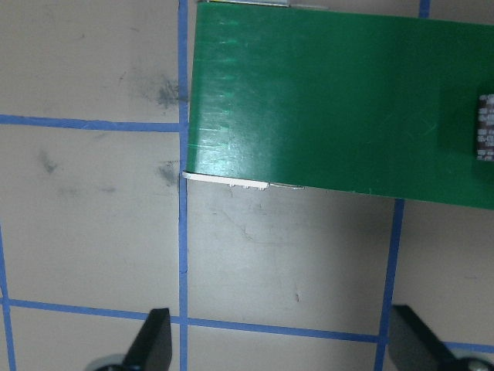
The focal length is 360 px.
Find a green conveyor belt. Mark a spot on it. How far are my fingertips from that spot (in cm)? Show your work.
Where the fingertips would meet: pixel (276, 315), depth ≈ 16.0 cm
Green conveyor belt: pixel (312, 98), depth ≈ 31.2 cm
Forward = object depth - fingertip depth = 31.2 - 16.0 = 15.2 cm
Right of the fingertips ≈ 4.3 cm
Down from the fingertips ≈ -13.4 cm
Distance = sqrt(forward^2 + right^2 + down^2) = sqrt(15.2^2 + 4.3^2 + (-13.4)^2) = 20.7 cm
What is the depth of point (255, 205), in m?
0.41
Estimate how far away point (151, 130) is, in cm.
40.2
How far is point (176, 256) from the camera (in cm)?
42.9
